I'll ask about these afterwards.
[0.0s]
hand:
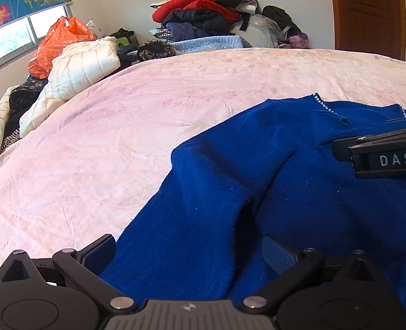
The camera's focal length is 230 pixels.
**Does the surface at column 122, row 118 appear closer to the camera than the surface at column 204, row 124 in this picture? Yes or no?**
No

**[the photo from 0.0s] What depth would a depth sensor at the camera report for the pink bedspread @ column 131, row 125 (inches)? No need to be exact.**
About 15 inches

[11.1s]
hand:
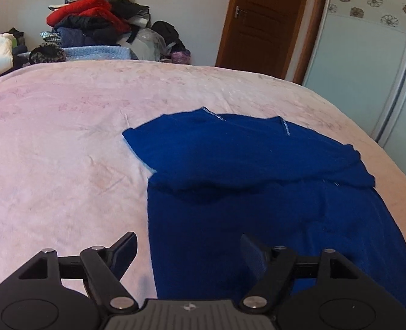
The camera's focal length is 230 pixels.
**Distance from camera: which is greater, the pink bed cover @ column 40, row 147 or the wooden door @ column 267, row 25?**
The wooden door

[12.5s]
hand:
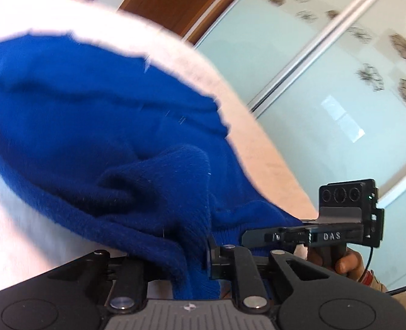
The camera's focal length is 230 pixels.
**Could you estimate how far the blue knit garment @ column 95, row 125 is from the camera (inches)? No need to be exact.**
About 9 inches

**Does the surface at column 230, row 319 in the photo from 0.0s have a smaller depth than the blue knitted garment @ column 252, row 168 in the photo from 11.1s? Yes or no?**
Yes

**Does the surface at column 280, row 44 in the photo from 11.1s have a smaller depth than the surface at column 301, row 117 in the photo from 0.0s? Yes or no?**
No

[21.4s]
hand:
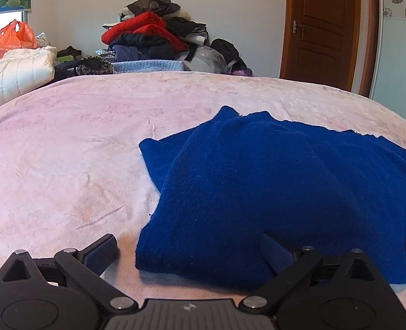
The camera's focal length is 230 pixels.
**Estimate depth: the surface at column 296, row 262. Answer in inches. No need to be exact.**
About 3 inches

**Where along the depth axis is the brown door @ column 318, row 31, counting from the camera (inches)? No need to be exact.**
About 74 inches

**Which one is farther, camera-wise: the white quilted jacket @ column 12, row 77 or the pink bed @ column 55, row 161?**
The white quilted jacket

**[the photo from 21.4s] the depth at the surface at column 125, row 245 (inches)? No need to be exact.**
About 6 inches

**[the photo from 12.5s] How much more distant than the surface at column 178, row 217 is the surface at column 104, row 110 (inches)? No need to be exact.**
About 5 inches

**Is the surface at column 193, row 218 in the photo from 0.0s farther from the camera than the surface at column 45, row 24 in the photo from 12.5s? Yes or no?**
No

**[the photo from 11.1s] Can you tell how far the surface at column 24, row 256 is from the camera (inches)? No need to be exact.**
About 6 inches

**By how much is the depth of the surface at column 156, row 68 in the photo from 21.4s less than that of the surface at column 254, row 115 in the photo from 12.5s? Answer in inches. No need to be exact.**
9 inches

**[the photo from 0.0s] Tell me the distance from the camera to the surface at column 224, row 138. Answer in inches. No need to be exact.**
About 12 inches

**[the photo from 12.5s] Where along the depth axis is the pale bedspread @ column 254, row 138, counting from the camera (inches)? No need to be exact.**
About 24 inches

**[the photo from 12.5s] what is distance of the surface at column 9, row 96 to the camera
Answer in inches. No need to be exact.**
About 6 inches

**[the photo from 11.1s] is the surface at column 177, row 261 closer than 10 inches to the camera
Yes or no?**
Yes

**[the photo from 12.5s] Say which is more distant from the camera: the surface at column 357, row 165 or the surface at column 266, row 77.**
The surface at column 266, row 77

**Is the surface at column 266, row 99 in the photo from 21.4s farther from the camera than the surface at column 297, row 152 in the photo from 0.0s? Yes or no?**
Yes

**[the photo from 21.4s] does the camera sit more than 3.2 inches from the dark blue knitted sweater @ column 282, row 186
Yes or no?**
Yes

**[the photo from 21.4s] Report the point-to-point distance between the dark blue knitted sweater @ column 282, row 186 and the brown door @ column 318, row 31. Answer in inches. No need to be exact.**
About 101 inches

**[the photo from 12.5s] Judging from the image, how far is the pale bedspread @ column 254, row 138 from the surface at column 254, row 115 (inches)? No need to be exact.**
About 22 inches

